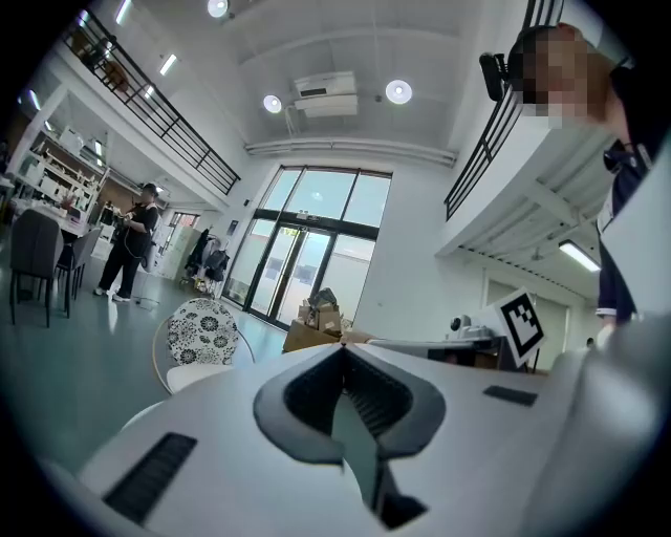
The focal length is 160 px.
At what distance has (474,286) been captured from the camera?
248.5cm

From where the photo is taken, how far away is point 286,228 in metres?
3.925

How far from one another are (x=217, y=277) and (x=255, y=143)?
4635 millimetres

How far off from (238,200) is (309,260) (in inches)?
122.90

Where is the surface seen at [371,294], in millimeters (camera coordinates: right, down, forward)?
(617, 484, 2874)

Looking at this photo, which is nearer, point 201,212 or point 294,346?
point 294,346

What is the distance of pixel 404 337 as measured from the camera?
8.366 feet

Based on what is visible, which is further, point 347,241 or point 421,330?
point 347,241

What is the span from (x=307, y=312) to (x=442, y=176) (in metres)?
4.339

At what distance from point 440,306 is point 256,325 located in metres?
3.795

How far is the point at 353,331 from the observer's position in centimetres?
228.0

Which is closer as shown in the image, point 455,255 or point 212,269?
point 455,255

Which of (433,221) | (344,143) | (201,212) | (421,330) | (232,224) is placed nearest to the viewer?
(421,330)

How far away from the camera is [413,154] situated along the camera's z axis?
3.182 m

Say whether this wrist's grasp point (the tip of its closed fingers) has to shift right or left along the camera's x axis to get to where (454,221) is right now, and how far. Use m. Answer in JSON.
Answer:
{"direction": "right", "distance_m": 1.834}

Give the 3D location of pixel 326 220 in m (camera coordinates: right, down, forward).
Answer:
(-0.282, -1.138, 3.697)

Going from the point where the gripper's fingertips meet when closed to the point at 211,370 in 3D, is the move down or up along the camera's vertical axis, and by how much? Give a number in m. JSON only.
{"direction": "down", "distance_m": 0.479}

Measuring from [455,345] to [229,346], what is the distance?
1.061 meters

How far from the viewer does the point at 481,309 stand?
2.335m

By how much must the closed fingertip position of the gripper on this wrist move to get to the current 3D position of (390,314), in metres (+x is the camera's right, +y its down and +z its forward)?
(0.929, 0.774, 2.598)

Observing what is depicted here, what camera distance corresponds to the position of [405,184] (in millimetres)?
3336

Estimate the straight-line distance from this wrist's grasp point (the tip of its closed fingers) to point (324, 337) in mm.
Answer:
2333

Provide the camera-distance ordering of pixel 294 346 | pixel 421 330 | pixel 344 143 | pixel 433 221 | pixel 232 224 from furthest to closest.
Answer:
pixel 232 224, pixel 344 143, pixel 433 221, pixel 421 330, pixel 294 346

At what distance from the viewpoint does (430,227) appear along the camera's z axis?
2957 millimetres

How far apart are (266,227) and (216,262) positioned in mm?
1628

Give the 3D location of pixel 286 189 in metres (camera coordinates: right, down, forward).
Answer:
(-1.552, -2.377, 4.355)

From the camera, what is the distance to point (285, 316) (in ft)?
10.860
